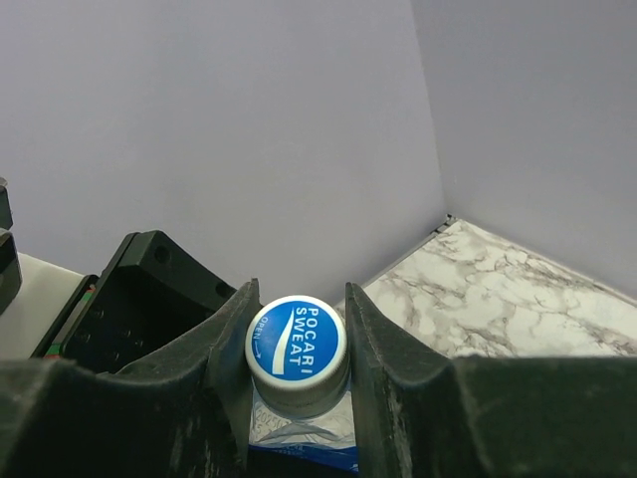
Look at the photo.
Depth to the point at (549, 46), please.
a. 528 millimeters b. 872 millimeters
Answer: a. 528 millimeters
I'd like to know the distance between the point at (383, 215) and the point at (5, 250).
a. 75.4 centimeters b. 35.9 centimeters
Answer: a. 75.4 centimeters
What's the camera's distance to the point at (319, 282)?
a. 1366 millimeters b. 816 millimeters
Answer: b. 816 millimeters
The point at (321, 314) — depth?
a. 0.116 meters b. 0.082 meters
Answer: a. 0.116 meters
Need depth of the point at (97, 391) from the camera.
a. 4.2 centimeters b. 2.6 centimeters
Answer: a. 4.2 centimeters
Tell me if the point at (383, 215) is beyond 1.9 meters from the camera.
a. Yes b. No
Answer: b. No
